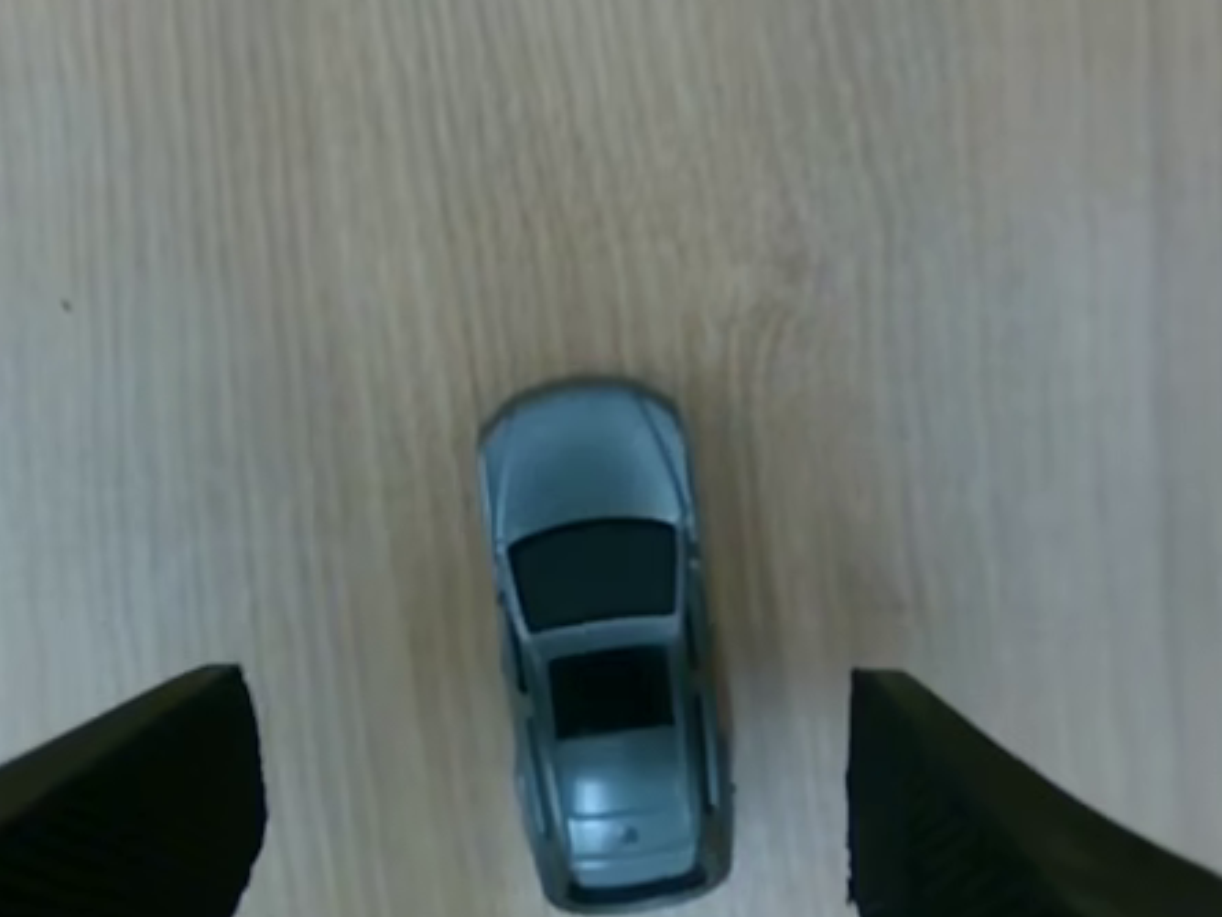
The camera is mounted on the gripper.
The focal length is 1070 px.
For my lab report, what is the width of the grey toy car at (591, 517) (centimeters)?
2.4 cm
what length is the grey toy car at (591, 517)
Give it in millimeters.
64 mm
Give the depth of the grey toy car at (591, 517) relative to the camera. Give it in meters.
0.125 m
